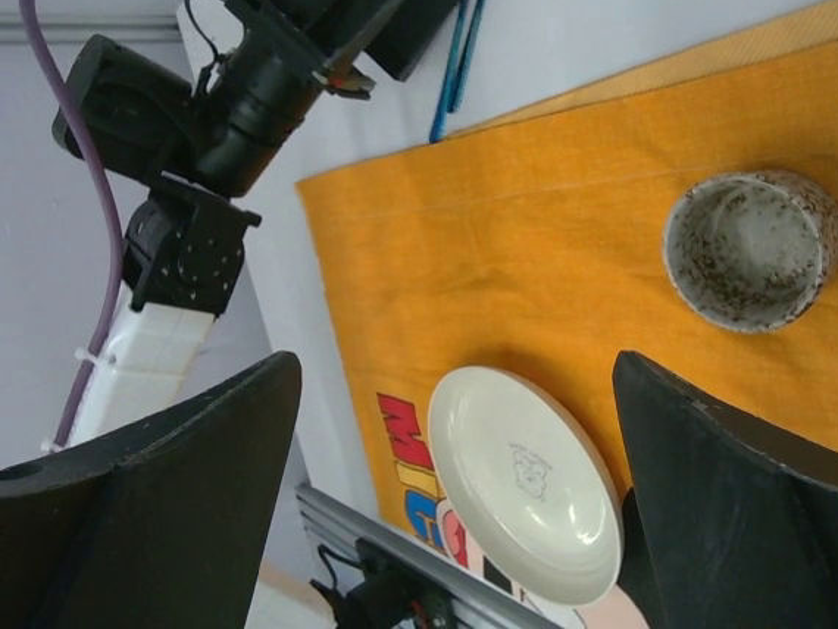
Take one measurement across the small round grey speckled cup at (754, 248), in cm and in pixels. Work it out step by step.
Actual size ≈ 6.9 cm
Edge pixels: (754, 172), (754, 331)
Apparent size = 331 - 172 = 159 px
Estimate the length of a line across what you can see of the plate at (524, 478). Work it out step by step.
Actual size ≈ 19.3 cm
Edge pixels: (464, 368), (592, 601)
Apparent size = sqrt((592 - 464)^2 + (601 - 368)^2) = 266 px
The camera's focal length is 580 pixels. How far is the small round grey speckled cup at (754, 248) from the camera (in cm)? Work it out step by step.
Depth = focal length * actual size / apparent size = 580 * 6.9 / 159 = 25.2 cm
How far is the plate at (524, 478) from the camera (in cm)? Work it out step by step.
Depth = focal length * actual size / apparent size = 580 * 19.3 / 266 = 42.1 cm
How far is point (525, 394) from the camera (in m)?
0.427
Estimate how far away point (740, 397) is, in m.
0.305
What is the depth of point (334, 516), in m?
0.824
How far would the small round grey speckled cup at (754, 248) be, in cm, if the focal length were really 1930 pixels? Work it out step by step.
Depth = focal length * actual size / apparent size = 1930 * 6.9 / 159 = 83.8 cm
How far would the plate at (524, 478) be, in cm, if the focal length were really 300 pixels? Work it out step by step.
Depth = focal length * actual size / apparent size = 300 * 19.3 / 266 = 21.8 cm
